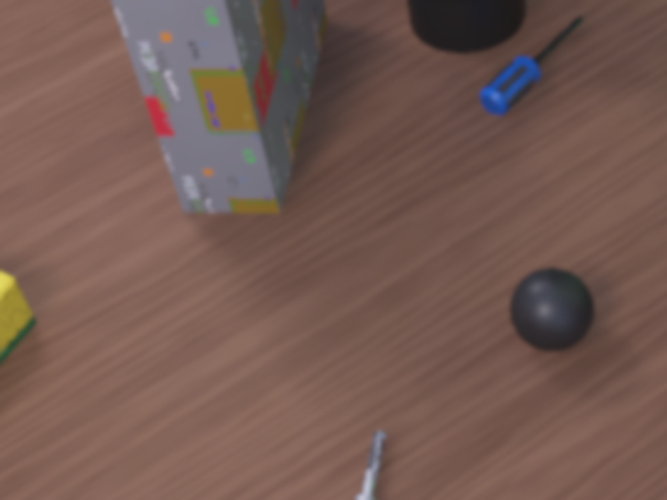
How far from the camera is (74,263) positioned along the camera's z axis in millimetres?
761

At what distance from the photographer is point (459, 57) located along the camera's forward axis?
0.829m

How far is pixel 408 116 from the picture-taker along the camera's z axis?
31.53 inches

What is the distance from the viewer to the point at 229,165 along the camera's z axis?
2.419ft

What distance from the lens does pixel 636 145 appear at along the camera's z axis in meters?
0.758
